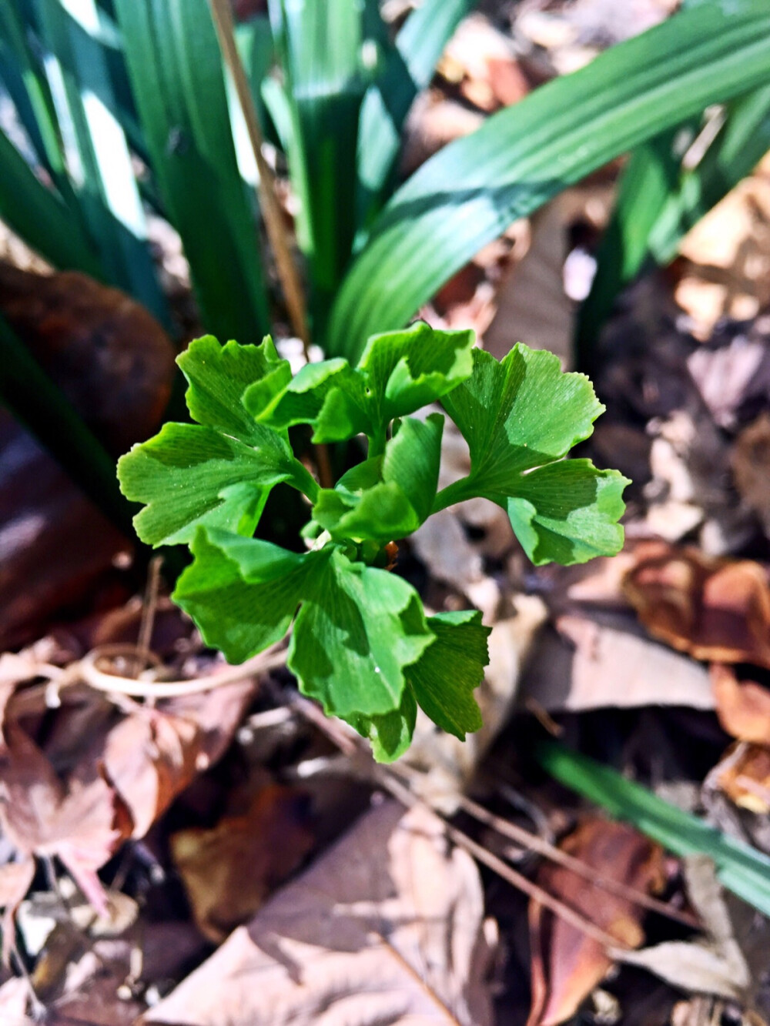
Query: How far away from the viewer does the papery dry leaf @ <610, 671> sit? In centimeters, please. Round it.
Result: I'd estimate 26 centimeters.
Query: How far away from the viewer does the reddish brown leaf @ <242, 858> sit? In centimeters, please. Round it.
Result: I'd estimate 23 centimeters.
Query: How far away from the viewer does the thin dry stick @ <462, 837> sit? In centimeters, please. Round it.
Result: I'd estimate 23 centimeters.
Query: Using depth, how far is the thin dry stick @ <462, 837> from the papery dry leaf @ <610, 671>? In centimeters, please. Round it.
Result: My estimate is 6 centimeters.
